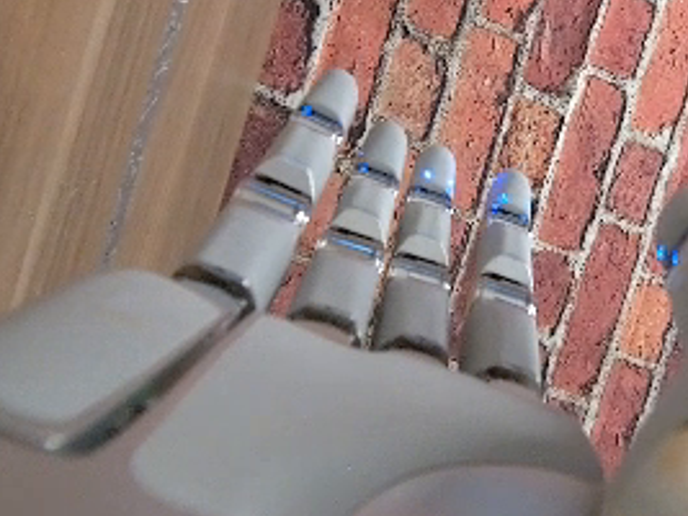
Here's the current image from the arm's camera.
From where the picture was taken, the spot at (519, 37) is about 569 millimeters away.
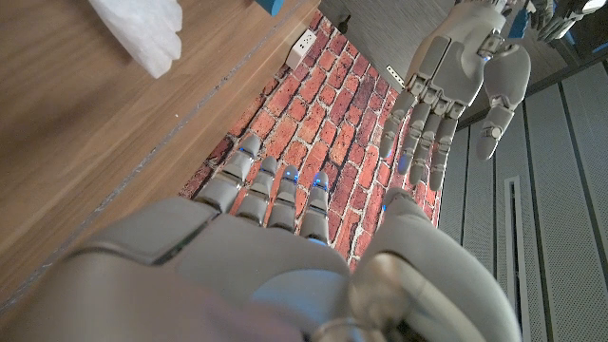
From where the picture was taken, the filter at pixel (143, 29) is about 142 millimeters away.
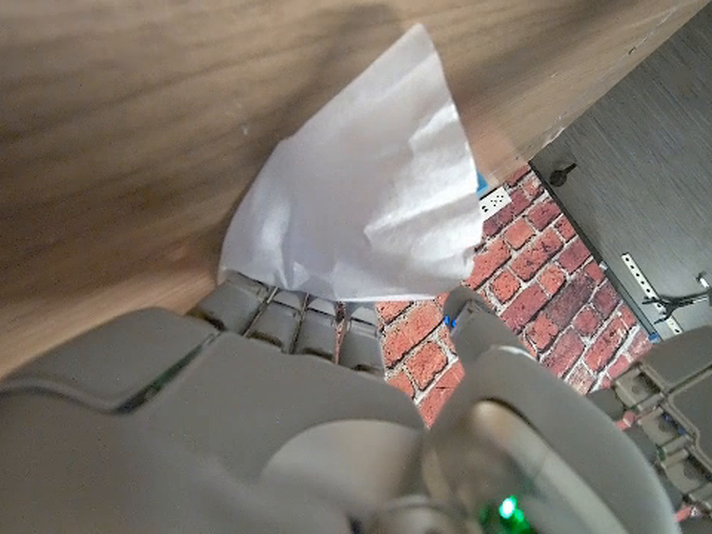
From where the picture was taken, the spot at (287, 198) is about 104 millimeters away.
